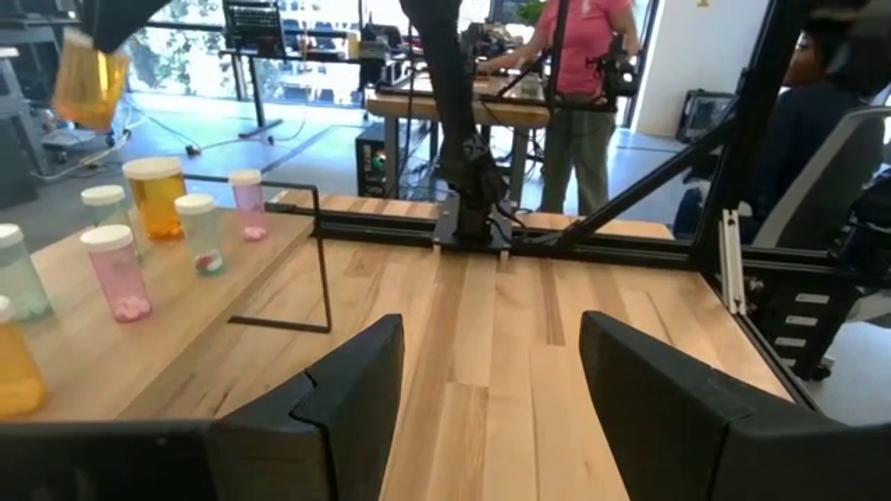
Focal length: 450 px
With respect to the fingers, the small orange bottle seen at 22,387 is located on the left.
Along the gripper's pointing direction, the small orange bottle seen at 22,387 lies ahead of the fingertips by 9.4 cm.
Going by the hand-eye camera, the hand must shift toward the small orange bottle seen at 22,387 down.
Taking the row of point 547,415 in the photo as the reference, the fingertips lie above it.
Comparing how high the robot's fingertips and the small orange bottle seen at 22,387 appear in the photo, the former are higher.
